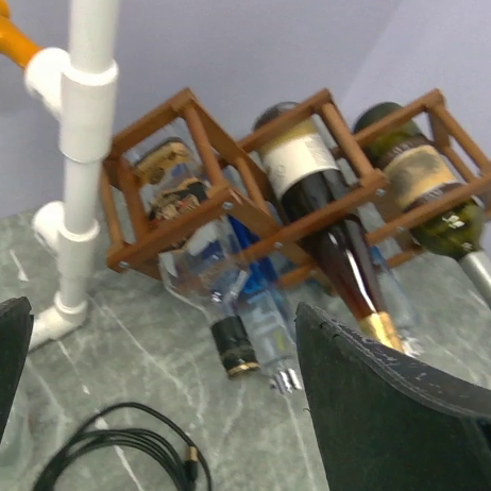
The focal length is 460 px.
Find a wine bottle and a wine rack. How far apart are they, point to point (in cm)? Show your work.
Wine bottle: at (402, 153), depth ≈ 54.6 cm
Wine rack: at (230, 201), depth ≈ 36.5 cm
Gap in the image plane ≈ 24.0 cm
Depth gap = 54.6 − 36.5 = 18.1 cm
Total distance = √(gap in the image plane² + depth gap²) = √(24.0² + 18.1²) = 30.1 cm
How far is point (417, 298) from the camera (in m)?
0.655
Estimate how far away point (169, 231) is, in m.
0.377
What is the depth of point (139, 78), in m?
0.532
